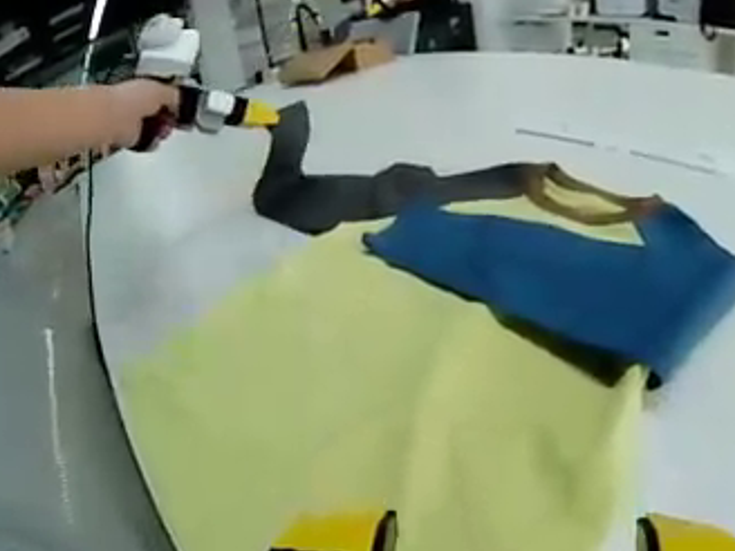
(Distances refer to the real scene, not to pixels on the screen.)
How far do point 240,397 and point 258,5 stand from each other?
21.133ft

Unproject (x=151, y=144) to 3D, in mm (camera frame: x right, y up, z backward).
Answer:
(-251, 143, -482)

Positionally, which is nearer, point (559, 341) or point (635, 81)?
point (559, 341)

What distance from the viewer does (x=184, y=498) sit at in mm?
244

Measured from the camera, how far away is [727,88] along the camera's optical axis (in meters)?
0.66

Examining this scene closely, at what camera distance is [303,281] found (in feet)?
1.30

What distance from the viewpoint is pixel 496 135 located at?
60.4 cm

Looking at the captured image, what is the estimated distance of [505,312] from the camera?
29.0 centimetres

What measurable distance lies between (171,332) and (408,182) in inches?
11.14

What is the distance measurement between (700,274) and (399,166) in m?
0.35

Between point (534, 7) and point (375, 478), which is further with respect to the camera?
point (534, 7)

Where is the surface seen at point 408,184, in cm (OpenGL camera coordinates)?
(4.2, 9.6, -49.6)

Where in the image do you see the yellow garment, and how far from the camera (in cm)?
[420, 386], 26.3 cm

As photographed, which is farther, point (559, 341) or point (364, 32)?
point (364, 32)

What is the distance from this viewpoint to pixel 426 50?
1640 mm

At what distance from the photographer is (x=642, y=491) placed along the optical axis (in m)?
0.17

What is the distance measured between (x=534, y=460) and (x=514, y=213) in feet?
0.81

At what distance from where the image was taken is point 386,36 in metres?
1.64
